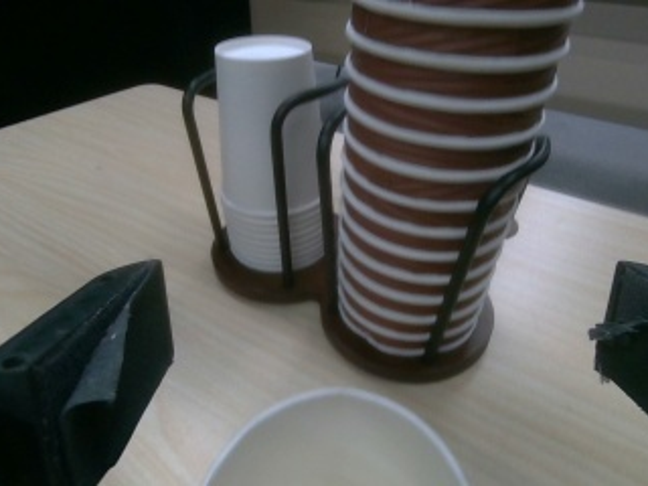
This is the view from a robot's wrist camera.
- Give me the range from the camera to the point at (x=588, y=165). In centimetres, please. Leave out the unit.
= 174.0
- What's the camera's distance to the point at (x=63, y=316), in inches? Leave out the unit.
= 2.6
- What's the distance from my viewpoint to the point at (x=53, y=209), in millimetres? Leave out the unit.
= 384
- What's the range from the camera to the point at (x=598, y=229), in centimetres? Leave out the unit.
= 35.4
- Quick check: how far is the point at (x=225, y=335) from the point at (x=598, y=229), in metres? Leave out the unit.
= 0.306
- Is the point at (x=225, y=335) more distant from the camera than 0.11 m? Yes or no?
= yes
